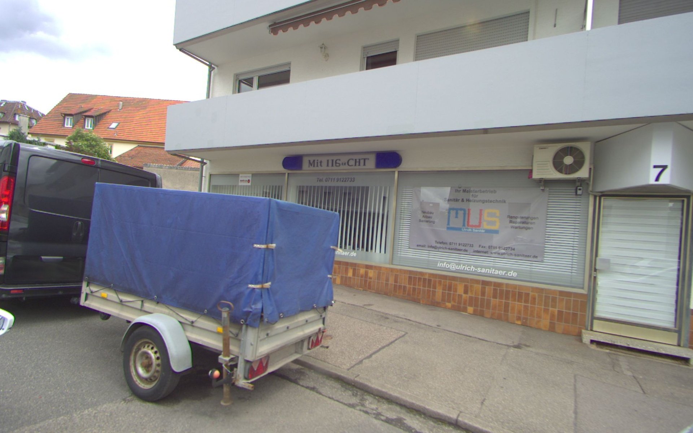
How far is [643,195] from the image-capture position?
5.38 metres

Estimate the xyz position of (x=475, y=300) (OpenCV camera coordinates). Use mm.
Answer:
(2345, 1319, 6535)

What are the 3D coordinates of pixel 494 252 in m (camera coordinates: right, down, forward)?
(2.65, 0.46, 6.45)

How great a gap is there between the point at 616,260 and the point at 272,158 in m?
7.54

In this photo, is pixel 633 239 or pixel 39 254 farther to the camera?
pixel 633 239

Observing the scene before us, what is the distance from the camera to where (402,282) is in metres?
7.26

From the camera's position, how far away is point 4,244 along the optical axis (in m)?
3.72

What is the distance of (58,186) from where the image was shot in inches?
159

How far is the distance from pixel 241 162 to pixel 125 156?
34145 mm

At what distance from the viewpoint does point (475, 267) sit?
659 centimetres

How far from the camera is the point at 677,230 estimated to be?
17.1 feet

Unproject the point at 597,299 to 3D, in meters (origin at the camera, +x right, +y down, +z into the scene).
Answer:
(3.95, 1.12, 5.63)

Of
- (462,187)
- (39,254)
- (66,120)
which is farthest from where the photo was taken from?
(66,120)

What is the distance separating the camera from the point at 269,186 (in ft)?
31.4

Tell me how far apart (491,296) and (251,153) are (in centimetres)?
622

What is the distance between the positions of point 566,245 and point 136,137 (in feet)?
148

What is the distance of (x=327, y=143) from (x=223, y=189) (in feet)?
16.2

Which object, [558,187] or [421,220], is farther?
[421,220]

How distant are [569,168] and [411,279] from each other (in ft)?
10.8

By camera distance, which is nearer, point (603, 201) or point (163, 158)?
point (603, 201)

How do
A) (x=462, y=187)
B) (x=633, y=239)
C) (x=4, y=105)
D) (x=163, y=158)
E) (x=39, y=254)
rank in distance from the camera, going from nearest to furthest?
(x=39, y=254) < (x=633, y=239) < (x=462, y=187) < (x=163, y=158) < (x=4, y=105)

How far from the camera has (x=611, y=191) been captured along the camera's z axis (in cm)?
540

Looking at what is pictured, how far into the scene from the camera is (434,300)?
6896mm
